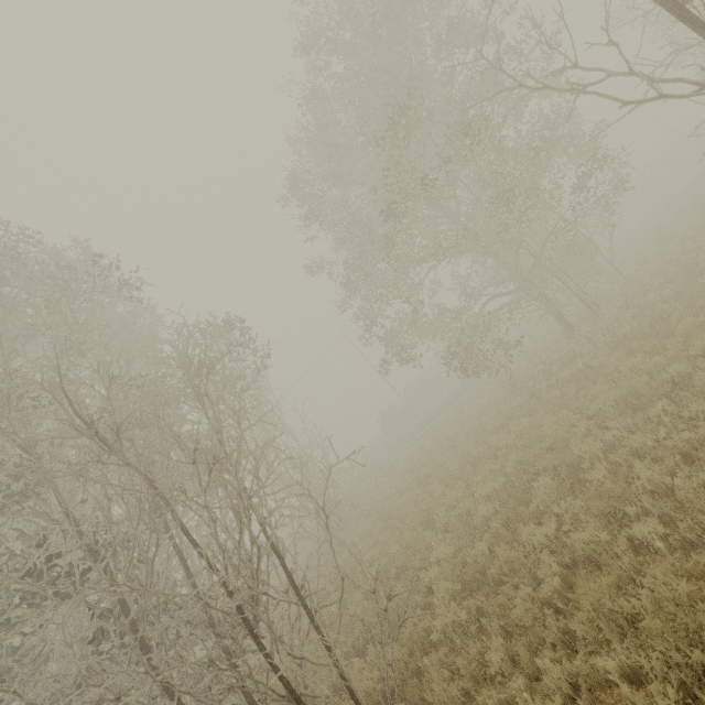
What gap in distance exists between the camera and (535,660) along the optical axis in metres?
4.40

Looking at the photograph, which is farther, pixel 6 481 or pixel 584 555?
pixel 6 481

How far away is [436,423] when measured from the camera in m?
20.4

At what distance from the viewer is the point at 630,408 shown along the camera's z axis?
7.71m

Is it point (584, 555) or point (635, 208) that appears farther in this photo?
point (635, 208)

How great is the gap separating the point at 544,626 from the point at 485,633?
133cm

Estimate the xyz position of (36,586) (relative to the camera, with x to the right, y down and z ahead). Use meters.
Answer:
(-4.53, 3.36, 5.05)

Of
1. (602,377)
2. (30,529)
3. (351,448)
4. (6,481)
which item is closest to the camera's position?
(30,529)

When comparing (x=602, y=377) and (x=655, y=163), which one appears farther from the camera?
(x=655, y=163)

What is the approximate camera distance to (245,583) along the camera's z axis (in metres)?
5.04

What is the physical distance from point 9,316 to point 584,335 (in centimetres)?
1767

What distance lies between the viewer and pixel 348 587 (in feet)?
35.6

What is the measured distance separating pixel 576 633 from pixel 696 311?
27.8 feet

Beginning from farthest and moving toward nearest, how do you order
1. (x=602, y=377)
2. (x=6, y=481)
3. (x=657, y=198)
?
(x=657, y=198) > (x=602, y=377) > (x=6, y=481)

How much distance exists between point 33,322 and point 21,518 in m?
4.90

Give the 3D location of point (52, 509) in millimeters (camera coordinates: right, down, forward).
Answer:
(-8070, 4220, 9477)

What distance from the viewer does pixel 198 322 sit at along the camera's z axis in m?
9.38

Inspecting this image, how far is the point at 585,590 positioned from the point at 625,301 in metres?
11.3

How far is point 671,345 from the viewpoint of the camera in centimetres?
816

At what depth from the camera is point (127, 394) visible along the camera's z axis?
8984 millimetres

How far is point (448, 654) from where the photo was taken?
554 centimetres

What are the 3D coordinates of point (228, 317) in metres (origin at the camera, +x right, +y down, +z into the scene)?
(-4.63, -1.30, 13.17)
